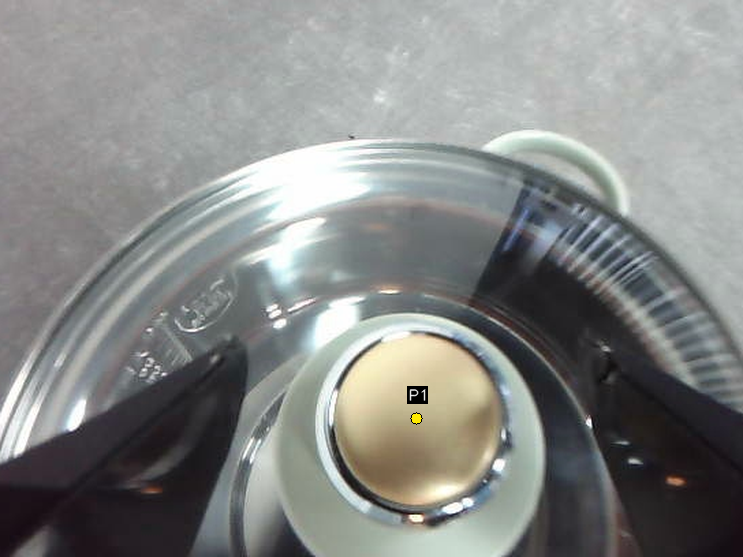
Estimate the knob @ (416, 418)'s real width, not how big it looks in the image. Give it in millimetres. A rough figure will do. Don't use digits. thirty-seven millimetres
